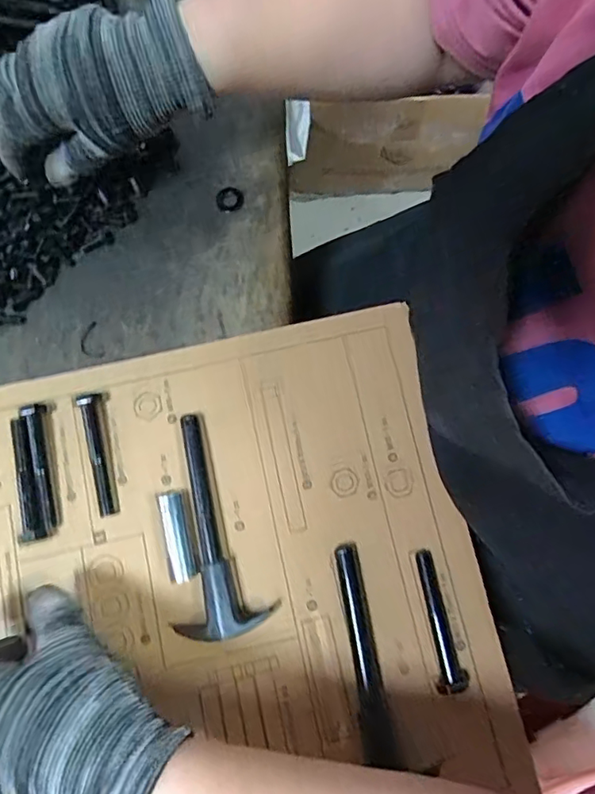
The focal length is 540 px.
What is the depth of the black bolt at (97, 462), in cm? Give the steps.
Edges: (89, 394), (105, 517)
Physical span: about 7.5 cm
Span in pixels = sqrt((105 - 89)^2 + (517 - 394)^2) = 124 px
Depth = focal length * physical span / span in pixels = 540 * 7.5 / 124 = 32.7 cm
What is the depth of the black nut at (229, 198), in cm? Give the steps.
Edges: (215, 199), (244, 199)
Physical span: about 2.0 cm
Span in pixels = 244 - 215 = 29 px
Depth = focal length * physical span / span in pixels = 540 * 2.0 / 29 = 37.2 cm
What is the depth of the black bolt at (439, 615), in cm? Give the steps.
Edges: (428, 550), (453, 695)
Physical span: about 8.4 cm
Span in pixels = sqrt((453 - 428)^2 + (695 - 550)^2) = 147 px
Depth = focal length * physical span / span in pixels = 540 * 8.4 / 147 = 30.9 cm
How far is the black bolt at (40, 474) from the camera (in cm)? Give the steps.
Edges: (35, 403), (50, 535)
Physical span: about 8.0 cm
Span in pixels = sqrt((50 - 35)^2 + (535 - 403)^2) = 133 px
Depth = focal length * physical span / span in pixels = 540 * 8.0 / 133 = 32.5 cm
